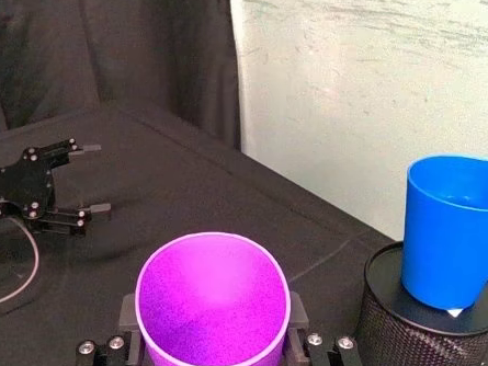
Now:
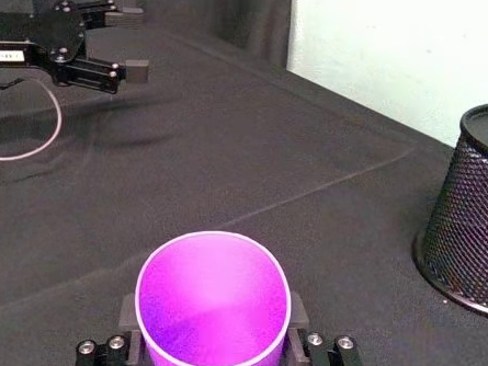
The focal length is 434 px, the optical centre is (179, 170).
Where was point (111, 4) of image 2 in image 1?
[72, 144]
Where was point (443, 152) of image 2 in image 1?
[373, 244]
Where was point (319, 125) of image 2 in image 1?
[269, 218]
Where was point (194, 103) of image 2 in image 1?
[157, 202]
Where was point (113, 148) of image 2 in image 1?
[87, 265]
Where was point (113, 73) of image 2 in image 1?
[80, 222]
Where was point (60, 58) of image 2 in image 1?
[33, 214]
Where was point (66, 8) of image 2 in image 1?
[33, 156]
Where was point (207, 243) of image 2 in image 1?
moved
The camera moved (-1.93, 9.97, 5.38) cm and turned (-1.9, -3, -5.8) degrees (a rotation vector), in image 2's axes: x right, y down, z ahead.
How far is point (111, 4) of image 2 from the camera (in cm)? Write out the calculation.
Match in image 1: (72, 144)
Lens distortion: small
Without the rotation = (72, 144) rotated by (1.9, 3, 5.8) degrees = (99, 120)
Parallax in y = 120 - 4 = 116 px
Pixels from centre = 120 - 170 = -50 px
Depth = (focal length × move down - pixels from centre × move ahead) / parallax = (434 × 9.97 - (-50) × 5.38) / 116 = (4326.98 - (-269)) / 116 = 4595.98 / 116 = 39.6 cm
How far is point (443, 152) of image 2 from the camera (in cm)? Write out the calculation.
Match in image 1: (373, 244)
Lens distortion: small
Without the rotation = (373, 244) rotated by (1.9, 3, 5.8) degrees = (392, 252)
Parallax in y = 252 - 152 = 100 px
Pixels from centre = 252 - 170 = 82 px
Depth = (focal length × move down - pixels from centre × move ahead) / parallax = (434 × 9.97 - 82 × 5.38) / 100 = (4326.98 - 441.16) / 100 = 3885.82 / 100 = 38.9 cm
